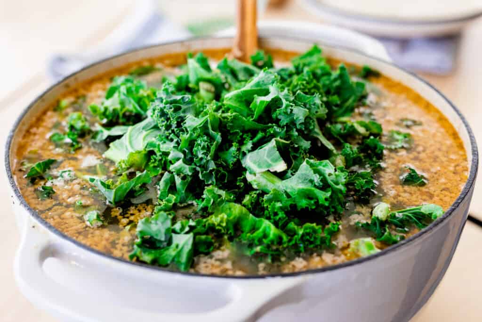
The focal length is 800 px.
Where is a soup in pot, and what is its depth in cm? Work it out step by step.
Pixel: (242, 164)
Edges: (16, 164), (464, 161)
Apparent span = sqrt((464 - 16)^2 + (164 - 161)^2) = 448 px
Actual span: about 25.5 cm
Depth = focal length * actual span / apparent span = 800 * 25.5 / 448 = 45.5 cm
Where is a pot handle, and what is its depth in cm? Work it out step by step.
Pixel: (320, 36)
Edges: (217, 33), (383, 46)
Apparent span = sqrt((383 - 217)^2 + (46 - 33)^2) = 167 px
Actual span: about 13.5 cm
Depth = focal length * actual span / apparent span = 800 * 13.5 / 167 = 64.7 cm
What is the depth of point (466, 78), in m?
0.758
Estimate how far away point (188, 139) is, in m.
0.439
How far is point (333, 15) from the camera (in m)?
0.735
